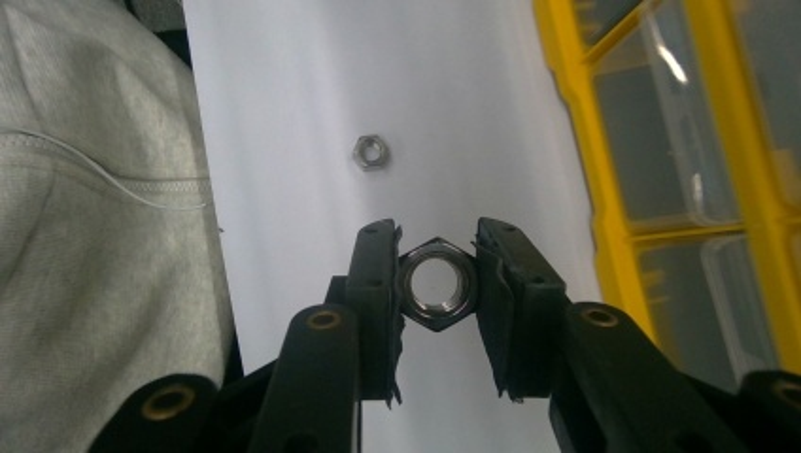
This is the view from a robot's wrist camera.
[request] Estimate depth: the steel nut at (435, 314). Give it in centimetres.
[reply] Around 9.0 cm
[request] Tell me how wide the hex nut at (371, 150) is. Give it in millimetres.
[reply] Around 22 mm
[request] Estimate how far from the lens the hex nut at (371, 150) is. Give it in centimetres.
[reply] Around 27.5 cm
